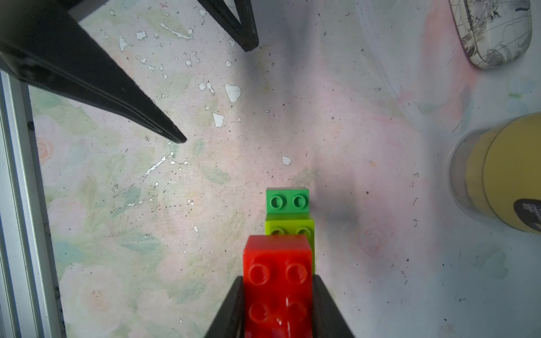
Length of the straight line joining the point at x=132, y=184 and the point at x=115, y=290, in cm? A rough figure will do. Use a full sentence.
The distance from the point at x=132, y=184 to the point at x=115, y=290 is 13 cm.

How far are the point at x=387, y=14 and the point at x=322, y=163 from each other, in cm? A rough figure will do. Use a full sentence.
Measured in 3D, the distance from the point at x=387, y=14 to the point at x=322, y=163 is 19 cm.

Distance of the point at x=206, y=206 from the lens, in cm? A rough figure will do. Use a full sentence.
The distance between the lens and the point at x=206, y=206 is 24 cm.

How far does the camera sit from the point at x=322, y=163, in cm? A rough figure will do. Use a full sentence.
Relative to the camera, the point at x=322, y=163 sits at a depth of 24 cm.

I'd like to know the distance between the point at x=206, y=206 and the point at x=279, y=240. Answer in cm. A rough figure will do. Use a full sentence.
Between the point at x=206, y=206 and the point at x=279, y=240, the distance is 17 cm.

